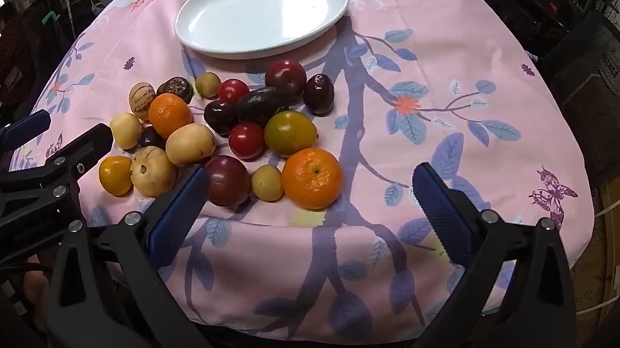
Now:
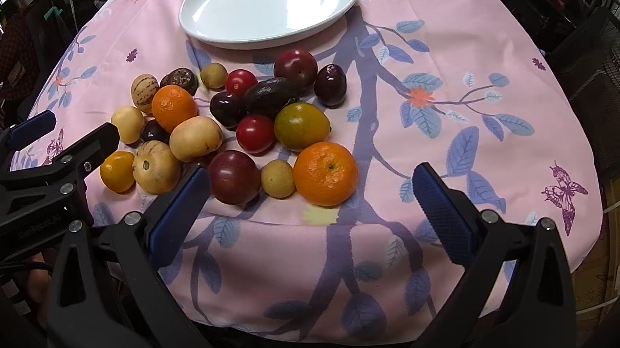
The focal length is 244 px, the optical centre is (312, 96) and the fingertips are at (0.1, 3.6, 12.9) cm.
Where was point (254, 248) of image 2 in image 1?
[245, 248]
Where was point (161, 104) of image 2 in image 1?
[157, 112]
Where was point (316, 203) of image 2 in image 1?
[303, 206]
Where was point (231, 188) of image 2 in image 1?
[223, 191]
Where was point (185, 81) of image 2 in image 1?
[180, 89]
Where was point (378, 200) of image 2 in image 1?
[363, 204]
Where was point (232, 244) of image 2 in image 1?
[224, 244]
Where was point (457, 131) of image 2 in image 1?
[442, 137]
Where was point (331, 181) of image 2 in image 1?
[316, 185]
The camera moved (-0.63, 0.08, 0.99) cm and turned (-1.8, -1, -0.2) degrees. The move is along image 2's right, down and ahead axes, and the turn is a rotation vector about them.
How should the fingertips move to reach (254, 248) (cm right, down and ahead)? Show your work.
In image 1: (245, 248)
Lens distortion: too large to triangulate
Depth ~ 12.5 cm
Right of the camera ~ -3.5 cm
Down from the camera ~ 9.3 cm
Offset = (right, down, depth) - fingertips = (-3.5, 9.3, 12.5) - (0.1, 3.6, 12.9) = (-3.6, 5.7, -0.4) cm
Is that point where the fingertips would close? no
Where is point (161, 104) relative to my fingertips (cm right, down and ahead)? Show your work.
In image 1: (157, 112)
Lens distortion: too large to triangulate
Depth ~ 18.8 cm
Right of the camera ~ -13.5 cm
Down from the camera ~ 0.7 cm
Offset = (right, down, depth) - fingertips = (-13.5, 0.7, 18.8) - (0.1, 3.6, 12.9) = (-13.6, -2.9, 5.9) cm
Is that point where the fingertips would close? no
